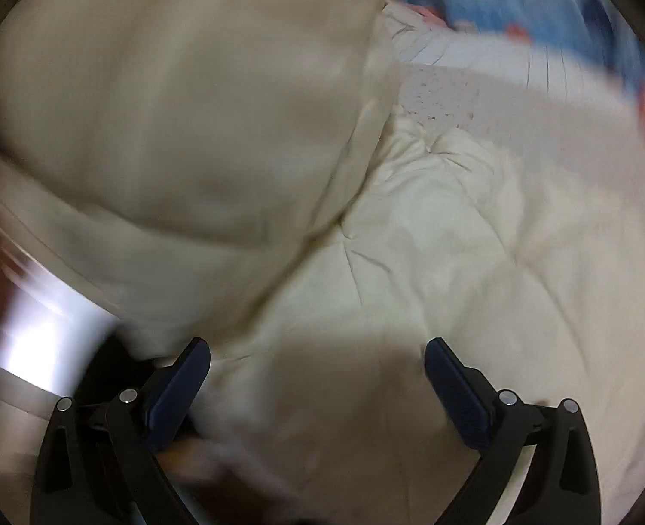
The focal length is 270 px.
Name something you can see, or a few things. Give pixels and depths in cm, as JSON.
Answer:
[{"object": "spread garment", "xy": [466, 252], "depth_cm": 19.3}]

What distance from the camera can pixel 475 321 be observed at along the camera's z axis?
0.169 metres

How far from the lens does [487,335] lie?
6.38 inches

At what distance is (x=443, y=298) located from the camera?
0.180 m

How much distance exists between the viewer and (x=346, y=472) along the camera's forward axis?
124 mm

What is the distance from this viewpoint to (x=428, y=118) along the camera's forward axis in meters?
0.306

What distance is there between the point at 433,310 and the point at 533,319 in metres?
0.091

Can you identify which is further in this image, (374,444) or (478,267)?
(478,267)

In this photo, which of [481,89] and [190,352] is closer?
[190,352]

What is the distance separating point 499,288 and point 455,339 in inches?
2.46

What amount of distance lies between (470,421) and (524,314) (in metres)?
0.146

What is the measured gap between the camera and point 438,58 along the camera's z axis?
483 mm

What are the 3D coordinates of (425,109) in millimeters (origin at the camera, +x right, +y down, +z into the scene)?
(151, -222, 321)

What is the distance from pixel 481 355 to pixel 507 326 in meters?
0.033

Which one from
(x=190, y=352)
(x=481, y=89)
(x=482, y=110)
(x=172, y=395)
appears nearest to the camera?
(x=172, y=395)

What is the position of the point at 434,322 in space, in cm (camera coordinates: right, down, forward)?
(7.9, 4.2, 17.2)

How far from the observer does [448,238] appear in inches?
7.89

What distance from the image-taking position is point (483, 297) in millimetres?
178
